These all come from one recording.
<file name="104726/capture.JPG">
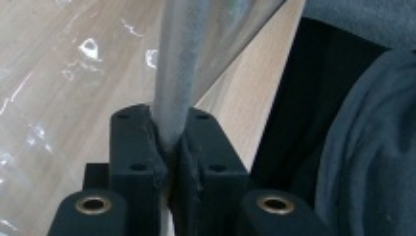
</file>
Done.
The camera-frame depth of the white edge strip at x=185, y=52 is 9.5 centimetres.
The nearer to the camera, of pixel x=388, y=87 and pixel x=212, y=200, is pixel x=212, y=200.
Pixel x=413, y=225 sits 23.9 centimetres from the camera.
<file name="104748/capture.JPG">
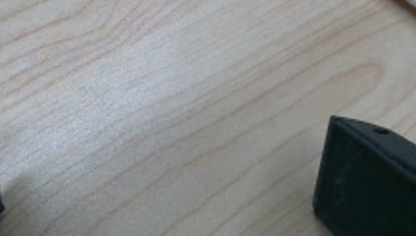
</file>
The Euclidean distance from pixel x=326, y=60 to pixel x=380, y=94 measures 1.8 centimetres.
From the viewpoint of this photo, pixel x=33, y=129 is 10.5 centimetres away.
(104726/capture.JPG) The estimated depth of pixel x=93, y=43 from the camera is 24.8 centimetres.
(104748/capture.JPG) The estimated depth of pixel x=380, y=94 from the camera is 12.8 centimetres.
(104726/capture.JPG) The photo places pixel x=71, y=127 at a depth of 21.0 centimetres.
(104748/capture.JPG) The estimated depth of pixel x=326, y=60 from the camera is 13.1 centimetres.
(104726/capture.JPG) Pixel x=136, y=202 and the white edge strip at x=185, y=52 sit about 3.5 centimetres from each other.
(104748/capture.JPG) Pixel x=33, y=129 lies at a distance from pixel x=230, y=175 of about 5.3 centimetres.
